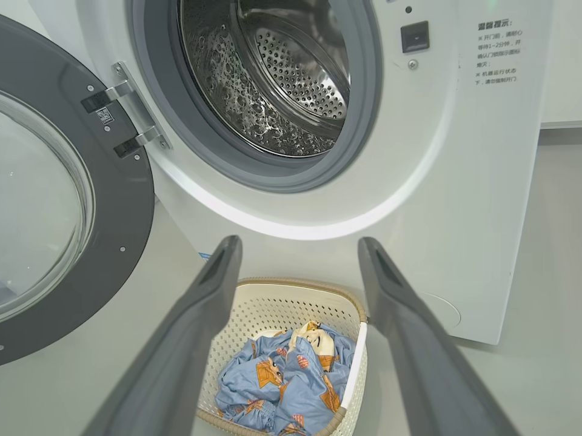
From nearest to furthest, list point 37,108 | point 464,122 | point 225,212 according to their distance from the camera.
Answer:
point 464,122 < point 37,108 < point 225,212

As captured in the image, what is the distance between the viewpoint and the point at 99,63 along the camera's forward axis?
0.394m

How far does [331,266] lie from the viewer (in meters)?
0.471

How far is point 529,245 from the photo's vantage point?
0.582m

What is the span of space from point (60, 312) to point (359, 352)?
17.09 inches

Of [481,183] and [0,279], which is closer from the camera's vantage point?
[481,183]

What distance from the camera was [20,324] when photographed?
0.406 meters

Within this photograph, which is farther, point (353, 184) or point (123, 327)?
point (123, 327)

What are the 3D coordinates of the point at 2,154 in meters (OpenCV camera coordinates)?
(-0.352, -0.077, 0.346)

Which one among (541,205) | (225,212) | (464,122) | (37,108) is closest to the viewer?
(464,122)

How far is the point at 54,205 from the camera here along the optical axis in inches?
15.43

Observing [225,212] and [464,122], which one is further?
[225,212]

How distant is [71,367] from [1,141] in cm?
60.4

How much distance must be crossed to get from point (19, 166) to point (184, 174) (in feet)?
0.697

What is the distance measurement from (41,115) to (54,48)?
0.084m

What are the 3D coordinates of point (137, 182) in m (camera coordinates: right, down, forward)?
(-0.238, -0.055, 0.454)

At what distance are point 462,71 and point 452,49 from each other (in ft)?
0.060

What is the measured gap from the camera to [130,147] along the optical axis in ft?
1.432

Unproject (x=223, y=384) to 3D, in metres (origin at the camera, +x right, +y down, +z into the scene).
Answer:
(-0.107, 0.260, 0.463)

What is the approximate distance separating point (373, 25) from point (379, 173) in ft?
0.487

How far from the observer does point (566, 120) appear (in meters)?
0.707

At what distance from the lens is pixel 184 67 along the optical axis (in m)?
0.435

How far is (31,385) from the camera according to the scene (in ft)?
2.280
